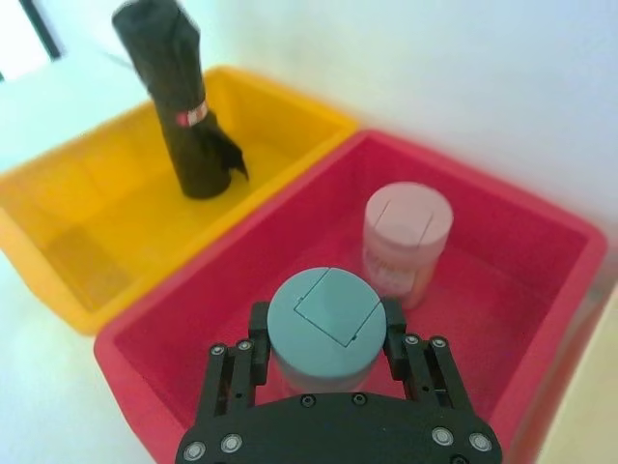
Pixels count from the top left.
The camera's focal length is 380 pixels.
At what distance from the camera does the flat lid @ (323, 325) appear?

The estimated depth of the flat lid @ (323, 325) from the camera is 14.6 cm.

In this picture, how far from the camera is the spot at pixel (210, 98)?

From where the picture was taken, the spot at pixel (210, 98) is about 37.4 cm away.

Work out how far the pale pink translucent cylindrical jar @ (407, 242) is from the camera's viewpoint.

Seen from the camera, the pale pink translucent cylindrical jar @ (407, 242) lies at a depth of 20.7 cm.

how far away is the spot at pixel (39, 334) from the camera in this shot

The spot at pixel (39, 334) sits 27.4 cm from the camera.

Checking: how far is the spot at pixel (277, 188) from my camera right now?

As far as I can tell, the spot at pixel (277, 188) is 25.7 cm from the camera.

